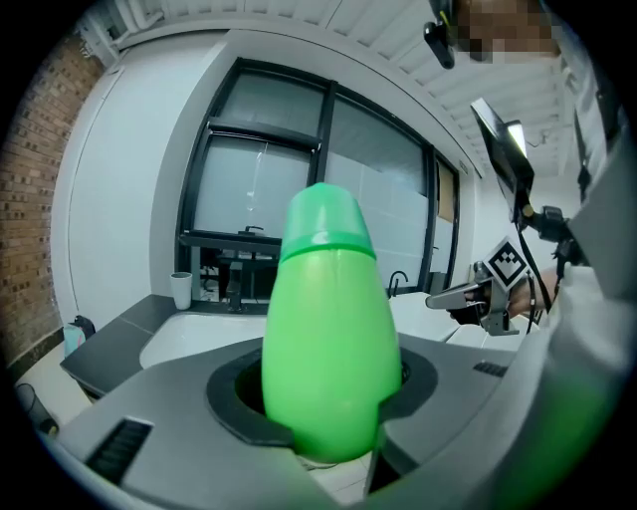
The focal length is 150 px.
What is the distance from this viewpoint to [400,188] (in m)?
1.48

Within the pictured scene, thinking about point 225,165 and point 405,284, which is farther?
point 405,284

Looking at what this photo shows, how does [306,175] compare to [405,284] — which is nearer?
[306,175]

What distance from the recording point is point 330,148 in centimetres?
114.5

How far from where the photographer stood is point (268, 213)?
1030mm

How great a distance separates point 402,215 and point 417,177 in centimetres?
63.6

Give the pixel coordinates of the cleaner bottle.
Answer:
[327,339]

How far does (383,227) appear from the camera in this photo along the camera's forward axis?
143.9 cm

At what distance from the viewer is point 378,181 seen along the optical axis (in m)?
1.35

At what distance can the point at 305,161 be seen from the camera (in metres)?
1.07

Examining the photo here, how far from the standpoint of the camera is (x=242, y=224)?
97.6cm

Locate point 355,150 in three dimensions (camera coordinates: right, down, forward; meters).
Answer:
(0.337, -0.958, 1.237)

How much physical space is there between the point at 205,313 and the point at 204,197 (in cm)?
82.9

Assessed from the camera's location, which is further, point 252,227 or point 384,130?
point 384,130

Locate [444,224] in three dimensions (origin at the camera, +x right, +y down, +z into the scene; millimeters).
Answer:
(1876, -423, 1870)

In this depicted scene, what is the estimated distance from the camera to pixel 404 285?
168.7 cm

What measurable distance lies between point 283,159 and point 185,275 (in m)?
0.99

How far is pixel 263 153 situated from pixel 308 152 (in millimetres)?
342
